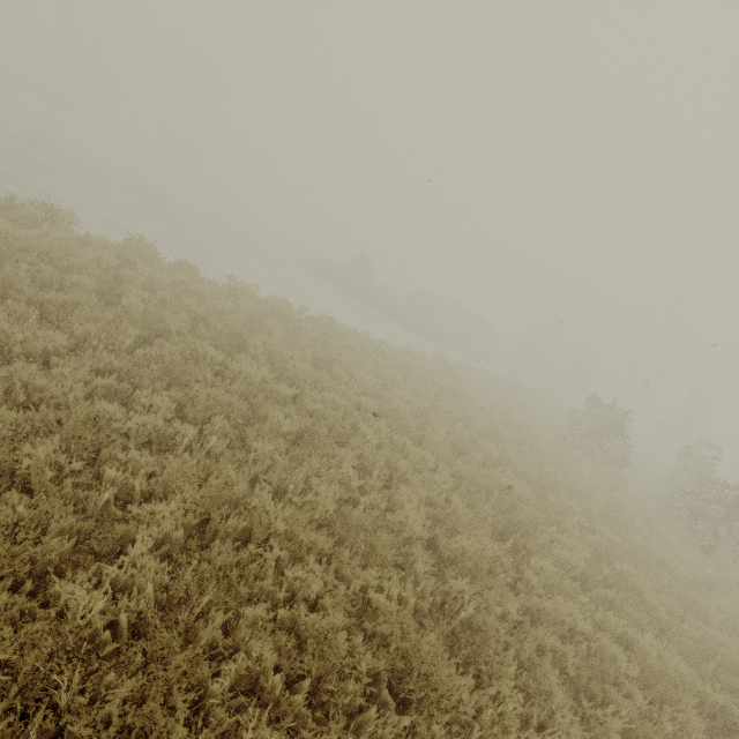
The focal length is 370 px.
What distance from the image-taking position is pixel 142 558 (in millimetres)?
3646

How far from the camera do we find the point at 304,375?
29.8 feet

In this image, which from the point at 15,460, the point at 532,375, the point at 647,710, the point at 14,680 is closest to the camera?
the point at 14,680

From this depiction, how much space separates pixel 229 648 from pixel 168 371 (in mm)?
4307

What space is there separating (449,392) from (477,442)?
3.60 metres

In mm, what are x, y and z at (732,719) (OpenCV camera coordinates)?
(5071, 4894, 5160)

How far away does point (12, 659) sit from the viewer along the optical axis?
7.63ft

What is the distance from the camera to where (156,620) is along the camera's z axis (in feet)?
10.1

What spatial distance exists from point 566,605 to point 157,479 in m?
6.09

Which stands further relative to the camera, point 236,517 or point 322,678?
point 236,517

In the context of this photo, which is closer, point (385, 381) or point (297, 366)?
point (297, 366)

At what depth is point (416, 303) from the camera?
107ft

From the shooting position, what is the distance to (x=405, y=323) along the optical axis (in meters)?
27.2

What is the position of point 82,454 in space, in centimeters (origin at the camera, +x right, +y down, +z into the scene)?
(-310, 92, 400)

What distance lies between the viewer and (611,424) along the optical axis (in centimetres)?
1580

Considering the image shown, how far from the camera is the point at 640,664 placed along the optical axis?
577 centimetres

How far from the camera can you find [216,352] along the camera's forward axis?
7020 mm

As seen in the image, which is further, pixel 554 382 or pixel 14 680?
pixel 554 382

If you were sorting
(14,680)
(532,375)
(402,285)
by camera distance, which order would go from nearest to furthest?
(14,680)
(532,375)
(402,285)
